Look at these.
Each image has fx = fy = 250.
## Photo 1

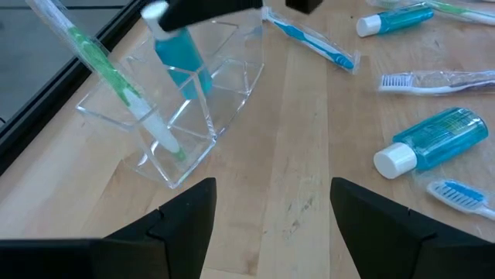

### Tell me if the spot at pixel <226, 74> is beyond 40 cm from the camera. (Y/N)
N.

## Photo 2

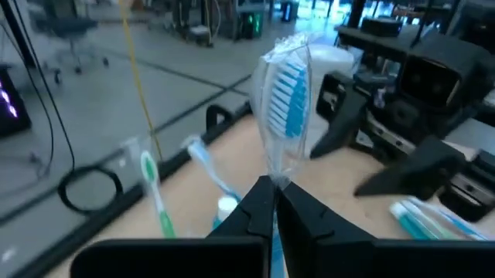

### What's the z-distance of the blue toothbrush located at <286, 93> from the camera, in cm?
9.8 cm.

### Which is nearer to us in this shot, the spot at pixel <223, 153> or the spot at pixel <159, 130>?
The spot at pixel <223, 153>.

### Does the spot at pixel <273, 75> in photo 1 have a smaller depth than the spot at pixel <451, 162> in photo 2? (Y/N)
N.

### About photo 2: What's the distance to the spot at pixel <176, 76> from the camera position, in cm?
303.1 cm.

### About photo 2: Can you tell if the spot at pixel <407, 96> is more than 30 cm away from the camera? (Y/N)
N.

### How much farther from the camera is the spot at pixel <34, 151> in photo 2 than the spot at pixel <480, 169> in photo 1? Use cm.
155.5 cm.

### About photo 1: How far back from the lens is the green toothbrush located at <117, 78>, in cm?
18.0 cm.

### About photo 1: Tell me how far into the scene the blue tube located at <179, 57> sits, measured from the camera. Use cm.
20.8 cm.

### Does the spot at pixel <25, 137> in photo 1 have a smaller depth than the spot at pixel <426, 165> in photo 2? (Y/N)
N.

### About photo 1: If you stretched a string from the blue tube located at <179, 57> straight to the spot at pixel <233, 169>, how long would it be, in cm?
10.4 cm.

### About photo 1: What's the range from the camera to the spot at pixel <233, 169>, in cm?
21.5 cm.

